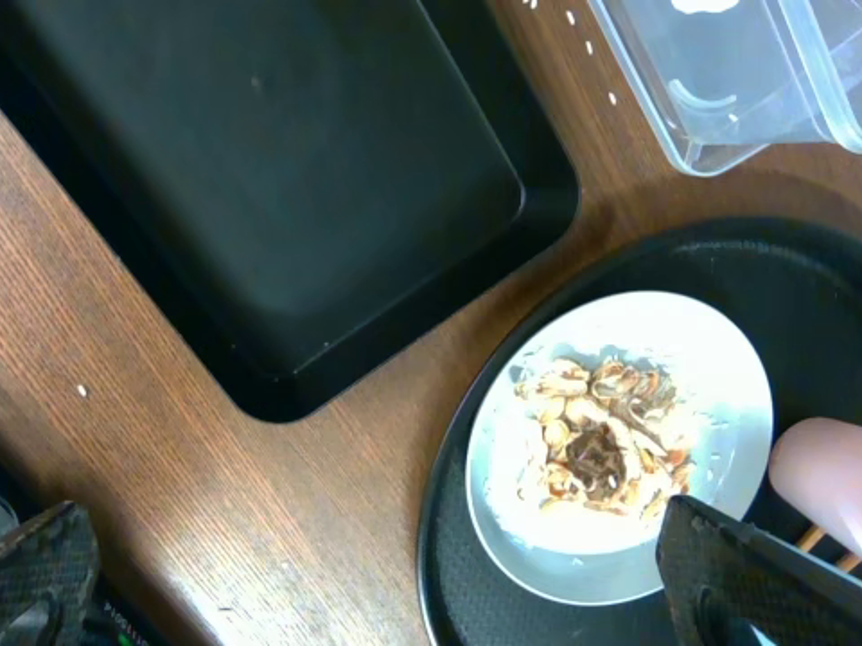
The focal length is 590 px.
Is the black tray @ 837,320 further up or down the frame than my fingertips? up
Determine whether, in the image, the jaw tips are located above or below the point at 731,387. below
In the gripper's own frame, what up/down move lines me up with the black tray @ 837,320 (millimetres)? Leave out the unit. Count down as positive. +82
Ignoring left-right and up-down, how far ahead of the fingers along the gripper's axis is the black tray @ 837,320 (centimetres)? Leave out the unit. 25.0
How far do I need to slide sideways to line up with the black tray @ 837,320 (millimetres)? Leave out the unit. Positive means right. +280
